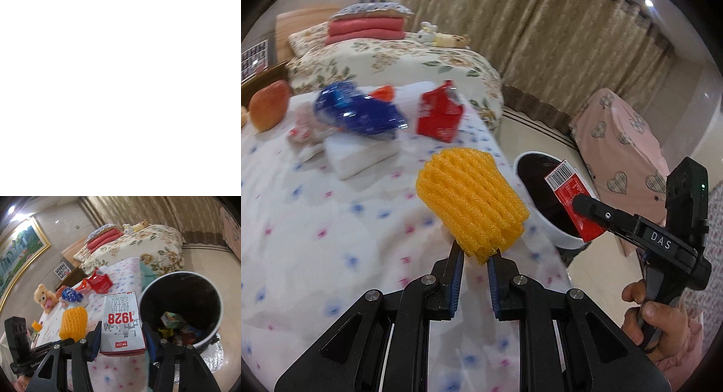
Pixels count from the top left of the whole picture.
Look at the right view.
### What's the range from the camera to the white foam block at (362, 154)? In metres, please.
0.159m.

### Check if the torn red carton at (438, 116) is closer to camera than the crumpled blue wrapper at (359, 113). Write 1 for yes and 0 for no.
0

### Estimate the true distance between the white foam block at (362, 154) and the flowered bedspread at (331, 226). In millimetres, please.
Close to 77mm.

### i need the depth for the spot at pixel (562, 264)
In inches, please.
The depth is 7.1in.

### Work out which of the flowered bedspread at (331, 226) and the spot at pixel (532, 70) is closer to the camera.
The flowered bedspread at (331, 226) is the nearer one.

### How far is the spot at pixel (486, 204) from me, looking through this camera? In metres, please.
0.113m or so.

